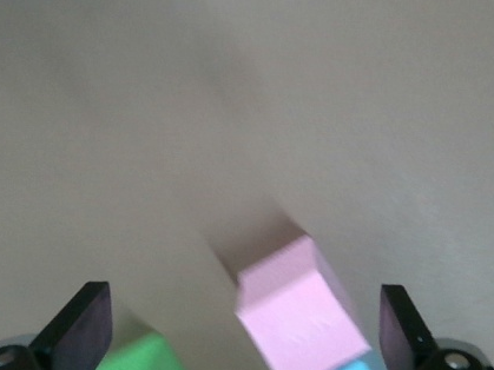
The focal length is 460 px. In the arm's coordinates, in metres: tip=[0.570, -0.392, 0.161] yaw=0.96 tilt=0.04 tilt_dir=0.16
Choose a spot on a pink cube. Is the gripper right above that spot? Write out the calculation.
Pink cube: pixel (300, 315)
Where the gripper would land: (253, 196)
Error right in the image: about 0.029 m
Error up in the image: about -0.058 m
Image right, in the arm's axes = (cos(yaw), sin(yaw)) = (cos(0.96), sin(0.96)) = (0.574, 0.819)
Image up, in the arm's axes = (-sin(yaw), cos(yaw)) = (-0.819, 0.574)
Move = error right * image right + error up * image up = 0.029 * (0.574, 0.819) + (-0.058) * (-0.819, 0.574) = (0.064, -0.010) m
New position = tip + move = (0.570, -0.392) + (0.064, -0.010) = (0.634, -0.402) m
Distance to move = sqrt(0.064^2 + (-0.010)^2) = 0.065 m
Lined up (within 0.02 m)? 0.065 >= 0.02, so no
